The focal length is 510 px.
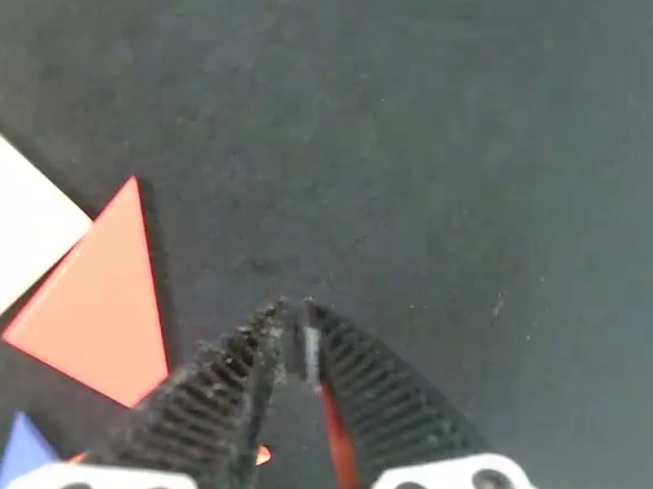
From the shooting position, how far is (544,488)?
0.926 feet

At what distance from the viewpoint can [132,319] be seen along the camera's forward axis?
192 millimetres

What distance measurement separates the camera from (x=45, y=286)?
179 mm

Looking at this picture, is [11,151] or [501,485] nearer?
[501,485]

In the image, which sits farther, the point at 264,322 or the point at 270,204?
the point at 270,204

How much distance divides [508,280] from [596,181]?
0.238ft

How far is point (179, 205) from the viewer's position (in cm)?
19.3

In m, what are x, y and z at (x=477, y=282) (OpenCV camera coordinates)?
(0.074, 0.019, 0.248)

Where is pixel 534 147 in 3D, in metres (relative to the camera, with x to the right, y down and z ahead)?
(0.102, -0.047, 0.250)

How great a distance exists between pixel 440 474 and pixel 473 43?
204 millimetres

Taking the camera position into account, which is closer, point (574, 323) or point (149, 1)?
point (149, 1)

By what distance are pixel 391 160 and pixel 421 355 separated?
93 millimetres

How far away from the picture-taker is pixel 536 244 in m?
0.26

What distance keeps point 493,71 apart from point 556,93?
0.128ft

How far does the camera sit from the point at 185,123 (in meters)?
0.19

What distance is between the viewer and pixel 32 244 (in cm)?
17.5

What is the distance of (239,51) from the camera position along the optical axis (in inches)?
7.65

